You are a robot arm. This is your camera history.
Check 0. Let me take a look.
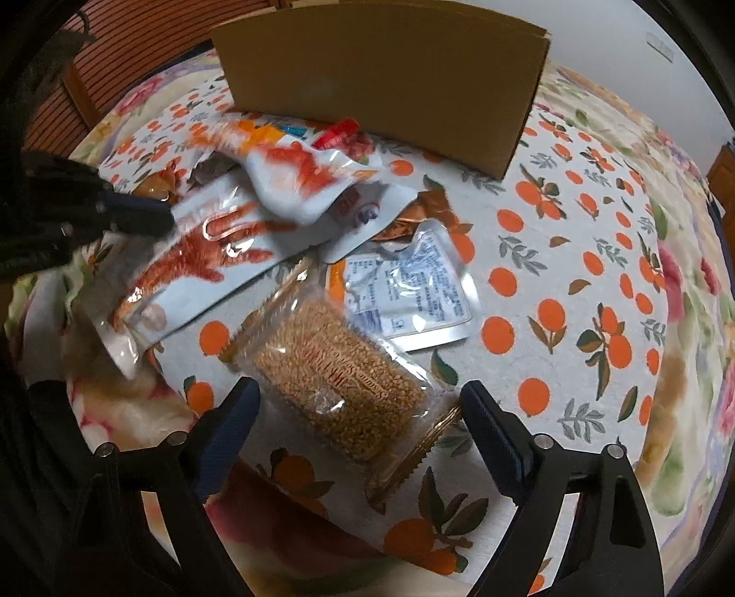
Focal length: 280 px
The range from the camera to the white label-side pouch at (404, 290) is 138 millimetres.
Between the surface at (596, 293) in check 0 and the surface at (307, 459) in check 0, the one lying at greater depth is the surface at (596, 293) in check 0.
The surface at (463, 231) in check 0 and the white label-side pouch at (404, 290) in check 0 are 69 millimetres apart.
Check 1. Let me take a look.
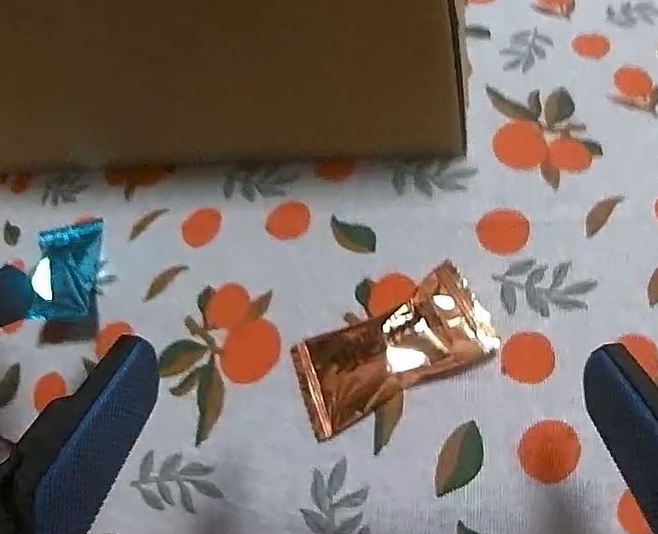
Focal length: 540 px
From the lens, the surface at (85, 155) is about 268 millimetres away.
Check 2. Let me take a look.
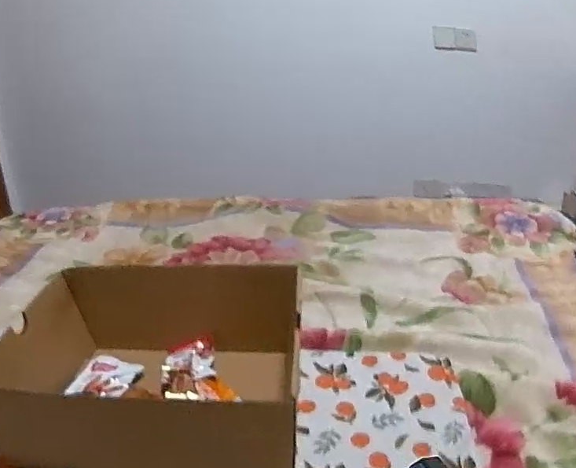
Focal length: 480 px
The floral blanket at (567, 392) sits 528 millimetres from the camera.
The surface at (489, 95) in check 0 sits 132 millimetres from the camera.
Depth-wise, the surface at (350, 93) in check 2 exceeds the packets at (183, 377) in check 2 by 1327 millimetres.
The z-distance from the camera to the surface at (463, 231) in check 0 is 170 millimetres.
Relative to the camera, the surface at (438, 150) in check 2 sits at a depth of 1892 millimetres.
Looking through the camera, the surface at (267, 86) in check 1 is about 200 millimetres away.
